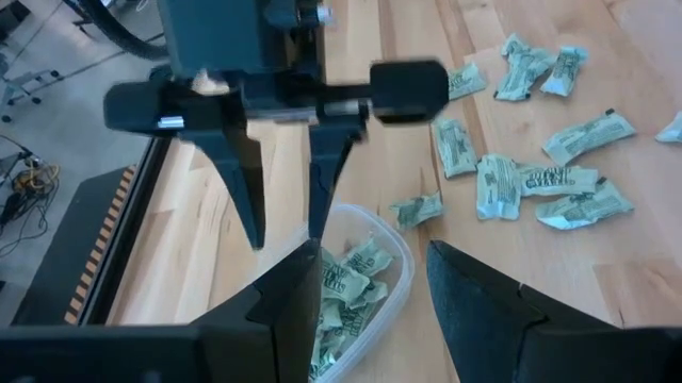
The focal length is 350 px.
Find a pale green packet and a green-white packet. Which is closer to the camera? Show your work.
Pale green packet: at (453, 139), depth ~ 30.1 cm
Green-white packet: at (586, 136), depth ~ 25.9 cm
Depths: 25.9 < 30.1
Closer: green-white packet
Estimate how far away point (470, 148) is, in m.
0.30
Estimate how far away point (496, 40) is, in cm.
35.2
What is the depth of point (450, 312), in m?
0.09
